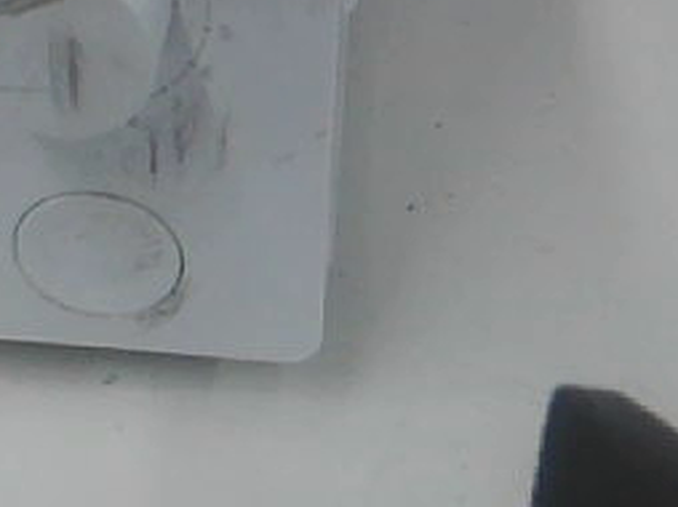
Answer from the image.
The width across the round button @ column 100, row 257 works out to 35 mm.
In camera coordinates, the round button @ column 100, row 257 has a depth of 276 mm.
